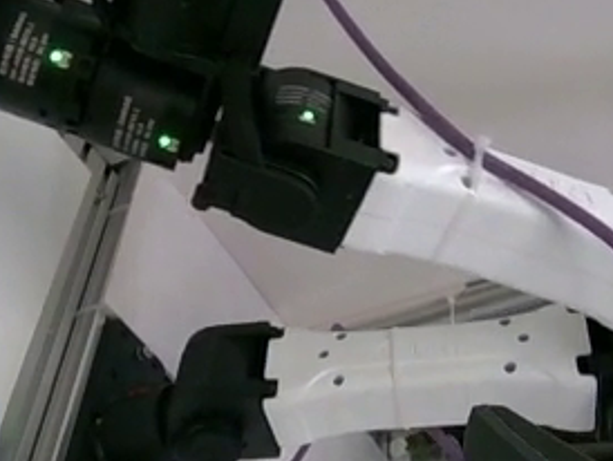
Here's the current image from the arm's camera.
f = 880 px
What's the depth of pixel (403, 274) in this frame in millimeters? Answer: About 892 mm.
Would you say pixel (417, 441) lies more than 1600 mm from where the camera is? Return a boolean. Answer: False
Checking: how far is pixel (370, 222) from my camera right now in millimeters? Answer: About 419 mm.
